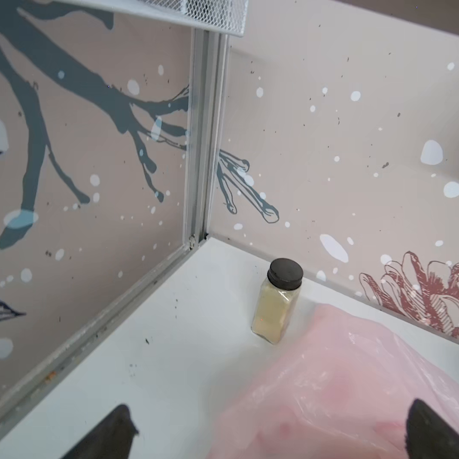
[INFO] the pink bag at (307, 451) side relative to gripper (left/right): right
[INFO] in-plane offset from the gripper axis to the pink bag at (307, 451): right: 44 mm, down: 214 mm
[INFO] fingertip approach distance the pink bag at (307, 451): 114 mm
